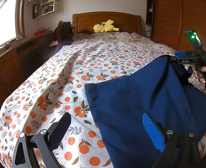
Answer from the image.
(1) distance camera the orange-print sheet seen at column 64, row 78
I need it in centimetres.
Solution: 36.7 centimetres
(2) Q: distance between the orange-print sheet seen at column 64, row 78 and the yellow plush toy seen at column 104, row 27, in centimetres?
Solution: 145.3 centimetres
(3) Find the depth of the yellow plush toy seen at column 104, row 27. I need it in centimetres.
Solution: 138.4 centimetres
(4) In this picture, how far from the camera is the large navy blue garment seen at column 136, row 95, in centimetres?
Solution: 25.5 centimetres
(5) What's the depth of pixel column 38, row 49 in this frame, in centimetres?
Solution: 101.5 centimetres
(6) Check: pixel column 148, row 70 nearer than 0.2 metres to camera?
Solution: no
